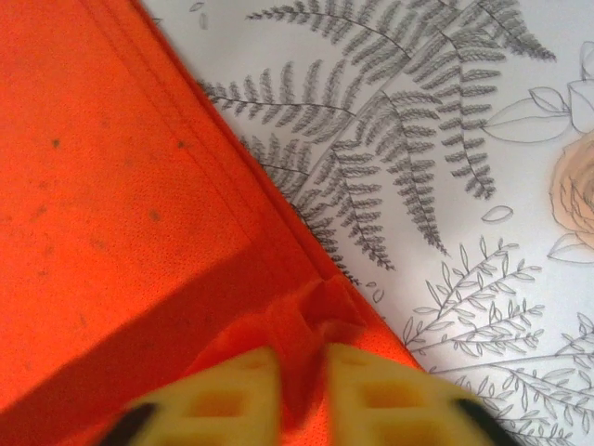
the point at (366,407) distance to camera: 6.3 centimetres
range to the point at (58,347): 14.3 centimetres
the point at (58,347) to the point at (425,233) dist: 14.7 centimetres
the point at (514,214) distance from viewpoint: 11.5 centimetres
